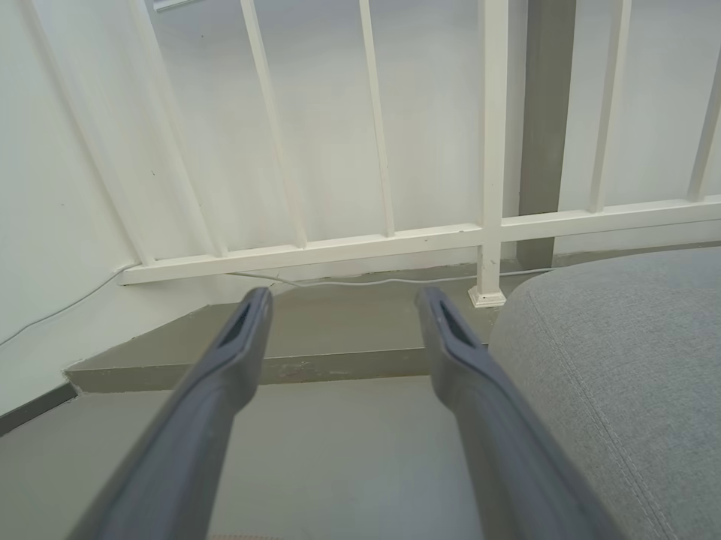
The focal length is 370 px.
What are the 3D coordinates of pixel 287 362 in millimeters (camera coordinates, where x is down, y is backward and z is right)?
(191, -749, -149)

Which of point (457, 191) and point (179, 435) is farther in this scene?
point (457, 191)

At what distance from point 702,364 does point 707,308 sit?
6.7 cm

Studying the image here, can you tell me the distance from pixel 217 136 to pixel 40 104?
0.36m

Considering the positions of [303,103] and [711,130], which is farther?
[303,103]

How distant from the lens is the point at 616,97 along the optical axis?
2.040 ft

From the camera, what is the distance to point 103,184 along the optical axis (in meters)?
0.75

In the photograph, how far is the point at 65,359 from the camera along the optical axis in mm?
796

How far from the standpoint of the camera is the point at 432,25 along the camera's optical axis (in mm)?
779

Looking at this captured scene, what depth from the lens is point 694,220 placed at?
687 millimetres

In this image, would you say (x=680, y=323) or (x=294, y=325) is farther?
(x=294, y=325)

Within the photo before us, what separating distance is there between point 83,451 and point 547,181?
1.14 m

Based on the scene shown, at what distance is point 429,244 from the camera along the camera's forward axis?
2.452ft

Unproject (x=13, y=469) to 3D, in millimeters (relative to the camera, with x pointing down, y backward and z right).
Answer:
(402, -658, -693)

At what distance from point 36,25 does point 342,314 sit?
820mm

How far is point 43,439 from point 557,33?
1.34m

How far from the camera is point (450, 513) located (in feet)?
1.68

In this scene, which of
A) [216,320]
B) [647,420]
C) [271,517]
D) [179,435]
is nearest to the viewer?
[179,435]

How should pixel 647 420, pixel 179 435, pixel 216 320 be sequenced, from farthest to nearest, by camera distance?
pixel 216 320, pixel 647 420, pixel 179 435

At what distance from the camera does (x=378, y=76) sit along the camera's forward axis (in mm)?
833

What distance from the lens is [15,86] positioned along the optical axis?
0.61 meters

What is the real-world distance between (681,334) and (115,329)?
3.333ft

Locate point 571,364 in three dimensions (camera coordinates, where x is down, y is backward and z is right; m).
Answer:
(0.081, -0.327, 0.180)
